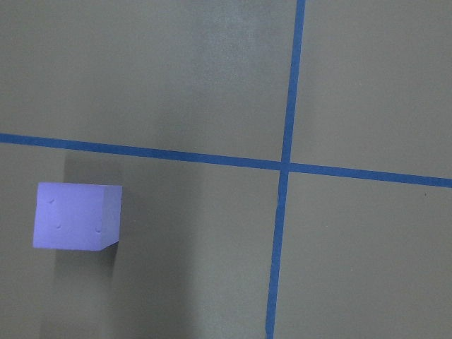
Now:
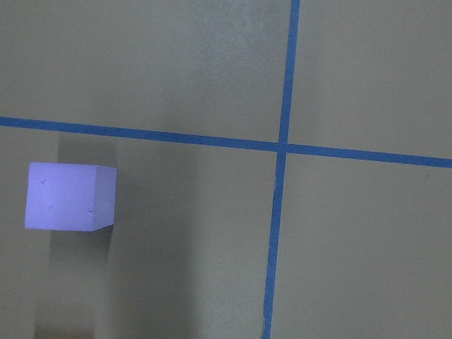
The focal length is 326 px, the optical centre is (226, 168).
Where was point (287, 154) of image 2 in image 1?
[290, 173]
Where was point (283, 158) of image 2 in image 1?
[286, 177]
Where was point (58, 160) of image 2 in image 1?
[64, 179]
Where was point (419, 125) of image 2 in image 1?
[418, 145]
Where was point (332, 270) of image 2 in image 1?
[333, 287]
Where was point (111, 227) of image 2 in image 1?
[116, 244]
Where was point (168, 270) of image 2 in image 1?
[172, 287]
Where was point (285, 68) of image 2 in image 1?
[288, 88]
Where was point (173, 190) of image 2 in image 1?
[177, 207]
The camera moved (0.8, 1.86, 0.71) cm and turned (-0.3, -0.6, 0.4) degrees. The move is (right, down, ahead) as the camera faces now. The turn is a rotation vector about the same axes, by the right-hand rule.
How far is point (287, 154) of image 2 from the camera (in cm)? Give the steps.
In image 1: (290, 173)
Lens distortion: small
Corrected for the turn = (290, 173) rotated by (0.3, 0.6, -0.4) degrees = (294, 171)
Shift in y = 171 - 154 = 17 px
Pixels from centre = 171 - 168 = 3 px
Depth = (focal length · move down - pixels from centre · move ahead) / shift = (326 · 1.86 - 3 · 0.71) / 17 = (606.36 - 2.13) / 17 = 604.23 / 17 = 35.5 cm
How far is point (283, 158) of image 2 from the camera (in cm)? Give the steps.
In image 1: (286, 177)
Lens distortion: small
Corrected for the turn = (286, 177) rotated by (0.3, 0.6, -0.4) degrees = (290, 175)
Shift in y = 175 - 158 = 17 px
Pixels from centre = 175 - 168 = 7 px
Depth = (focal length · move down - pixels from centre · move ahead) / shift = (326 · 1.86 - 7 · 0.71) / 17 = (606.36 - 4.97) / 17 = 601.39 / 17 = 35.4 cm
